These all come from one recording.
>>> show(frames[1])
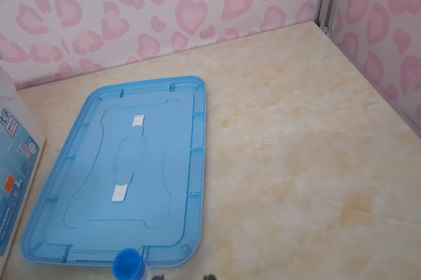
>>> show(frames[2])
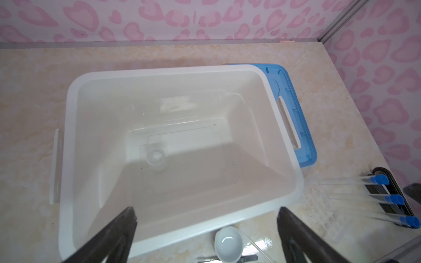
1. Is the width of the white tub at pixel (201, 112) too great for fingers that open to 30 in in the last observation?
Nope
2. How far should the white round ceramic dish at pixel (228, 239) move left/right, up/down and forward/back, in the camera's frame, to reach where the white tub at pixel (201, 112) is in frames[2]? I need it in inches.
Left: 2.6 in, then up: 10.8 in, then forward: 2.1 in
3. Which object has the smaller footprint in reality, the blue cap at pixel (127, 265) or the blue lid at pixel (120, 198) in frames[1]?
The blue cap
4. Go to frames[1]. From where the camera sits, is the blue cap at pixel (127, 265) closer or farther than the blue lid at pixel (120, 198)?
Closer
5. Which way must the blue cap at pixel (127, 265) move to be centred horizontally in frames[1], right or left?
Right
